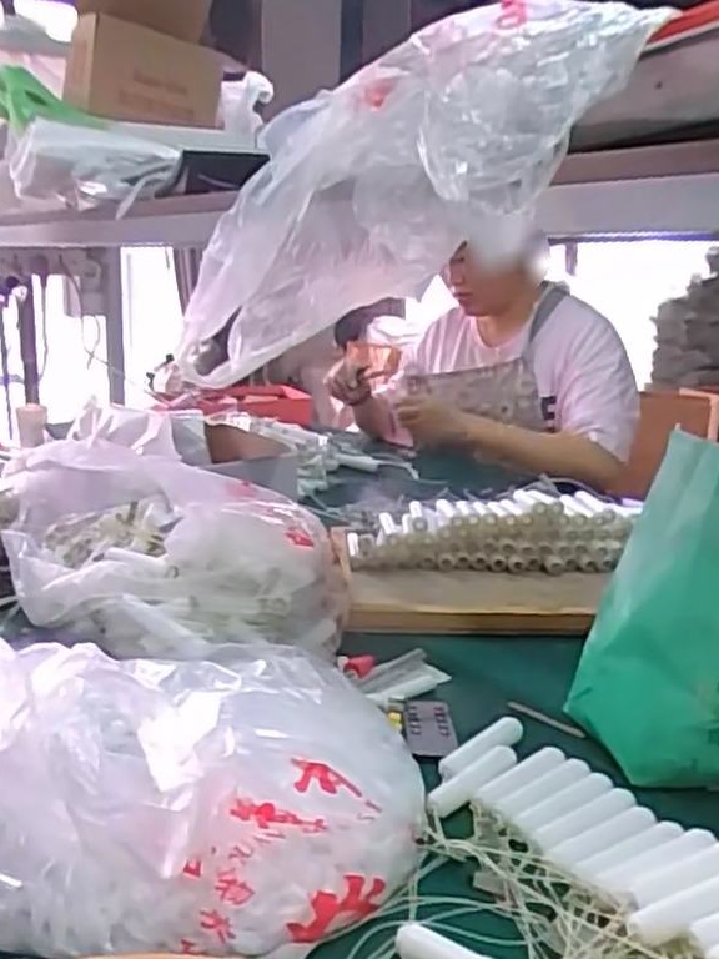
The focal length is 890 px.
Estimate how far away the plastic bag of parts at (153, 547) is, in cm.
87.8
